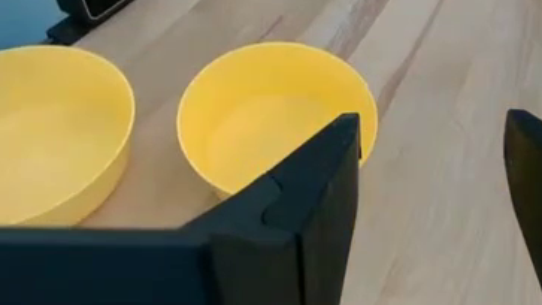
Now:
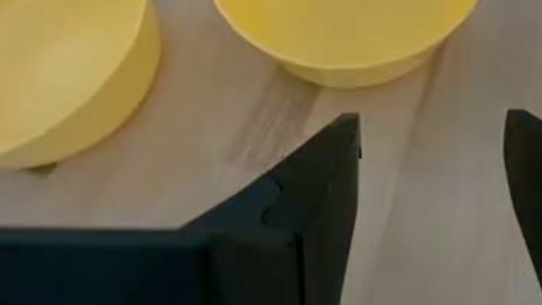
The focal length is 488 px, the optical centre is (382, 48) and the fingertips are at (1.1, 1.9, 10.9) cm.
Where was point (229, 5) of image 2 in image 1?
[187, 142]
